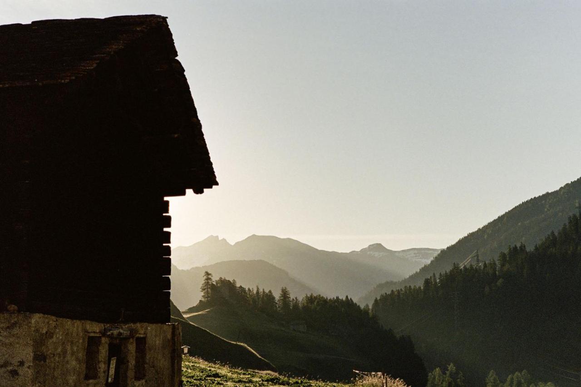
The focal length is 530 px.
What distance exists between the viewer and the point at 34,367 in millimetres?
7941

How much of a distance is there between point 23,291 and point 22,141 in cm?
247

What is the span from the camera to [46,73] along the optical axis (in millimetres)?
8375

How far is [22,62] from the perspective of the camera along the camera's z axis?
29.2 ft

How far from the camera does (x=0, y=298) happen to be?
8281 millimetres

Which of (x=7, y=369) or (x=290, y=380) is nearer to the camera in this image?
(x=7, y=369)

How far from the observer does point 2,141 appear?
8.89 m

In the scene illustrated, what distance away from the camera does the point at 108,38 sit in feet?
30.9

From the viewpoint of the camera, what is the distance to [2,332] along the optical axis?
26.1 feet

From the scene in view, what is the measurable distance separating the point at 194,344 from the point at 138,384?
2053 inches

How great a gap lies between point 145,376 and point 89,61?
227 inches

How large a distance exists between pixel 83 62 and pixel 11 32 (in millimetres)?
3133

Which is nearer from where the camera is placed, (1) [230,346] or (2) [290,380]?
(2) [290,380]

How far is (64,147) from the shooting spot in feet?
30.7

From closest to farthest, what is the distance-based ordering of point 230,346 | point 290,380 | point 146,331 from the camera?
point 146,331
point 290,380
point 230,346

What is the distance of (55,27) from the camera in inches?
414

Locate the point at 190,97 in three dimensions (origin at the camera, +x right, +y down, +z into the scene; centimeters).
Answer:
(-210, -200, 1112)

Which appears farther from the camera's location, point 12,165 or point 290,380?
point 290,380

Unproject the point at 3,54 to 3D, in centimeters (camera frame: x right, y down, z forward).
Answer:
(-503, -243, 930)

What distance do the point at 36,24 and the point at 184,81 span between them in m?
3.23

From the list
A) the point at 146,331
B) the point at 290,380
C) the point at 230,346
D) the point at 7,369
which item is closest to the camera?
the point at 7,369

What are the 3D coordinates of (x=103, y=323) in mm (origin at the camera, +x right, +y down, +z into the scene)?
(-3318, 2310, 9430)

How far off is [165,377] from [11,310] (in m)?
3.32
